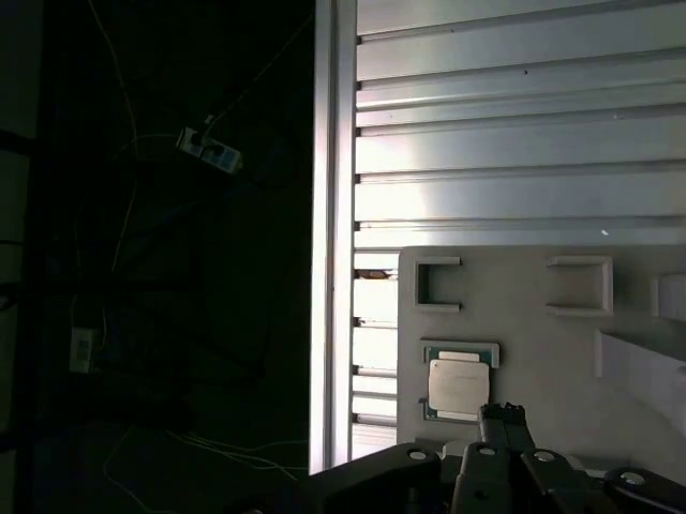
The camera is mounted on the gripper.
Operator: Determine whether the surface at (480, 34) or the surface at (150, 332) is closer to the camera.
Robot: surface at (480, 34)
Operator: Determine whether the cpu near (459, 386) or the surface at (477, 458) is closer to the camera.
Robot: surface at (477, 458)
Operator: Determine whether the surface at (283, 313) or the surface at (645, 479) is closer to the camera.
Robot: surface at (645, 479)
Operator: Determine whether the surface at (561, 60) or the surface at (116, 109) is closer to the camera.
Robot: surface at (561, 60)
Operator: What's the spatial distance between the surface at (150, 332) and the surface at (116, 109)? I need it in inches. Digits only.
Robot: 29.1
